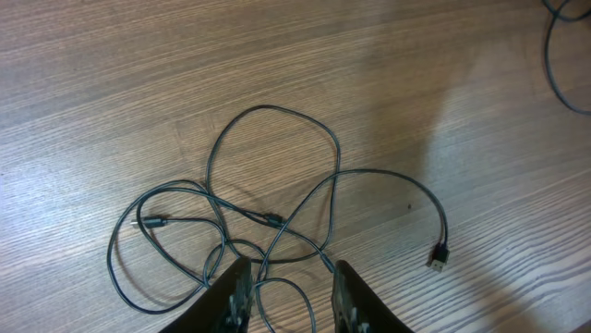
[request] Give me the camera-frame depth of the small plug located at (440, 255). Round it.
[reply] around 37 centimeters
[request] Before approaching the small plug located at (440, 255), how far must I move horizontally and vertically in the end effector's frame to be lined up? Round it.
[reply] 18 centimeters to the right, 19 centimeters down
